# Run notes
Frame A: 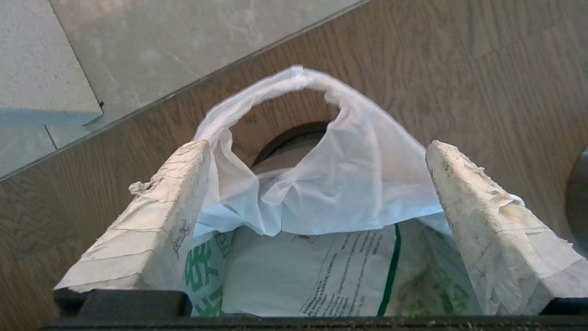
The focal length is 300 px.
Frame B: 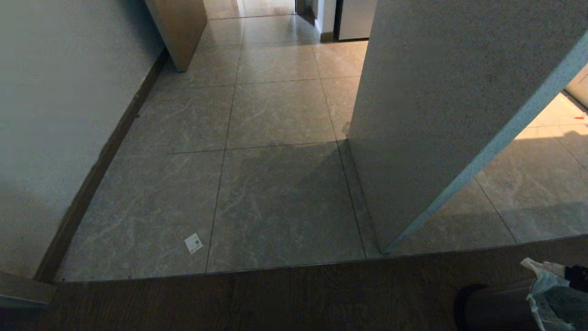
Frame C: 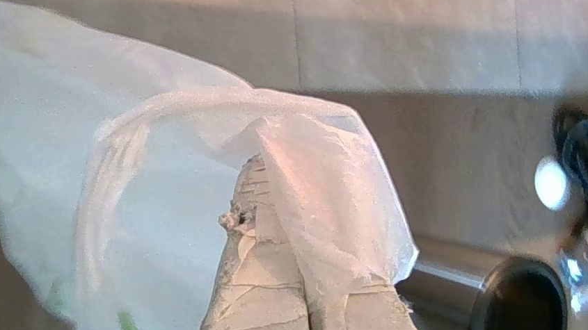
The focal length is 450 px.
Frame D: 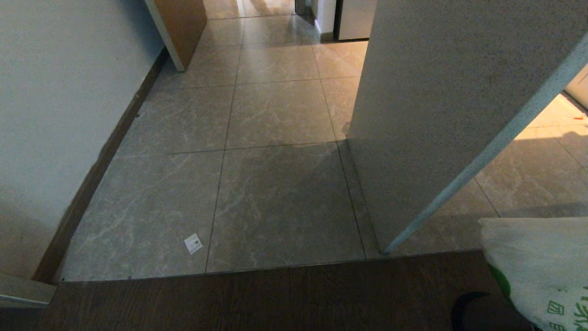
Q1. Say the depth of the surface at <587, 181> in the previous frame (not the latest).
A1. Approximately 1384mm.

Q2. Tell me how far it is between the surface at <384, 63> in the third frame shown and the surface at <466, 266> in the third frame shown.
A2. Approximately 478mm.

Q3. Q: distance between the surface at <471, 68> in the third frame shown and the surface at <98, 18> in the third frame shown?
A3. Approximately 868mm.

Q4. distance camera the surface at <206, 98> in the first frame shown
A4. Approximately 435mm.

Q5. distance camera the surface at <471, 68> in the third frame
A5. Approximately 1155mm.

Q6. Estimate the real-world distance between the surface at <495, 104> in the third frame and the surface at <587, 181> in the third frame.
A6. Approximately 438mm.

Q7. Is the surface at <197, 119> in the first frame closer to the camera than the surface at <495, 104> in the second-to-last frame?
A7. Yep.

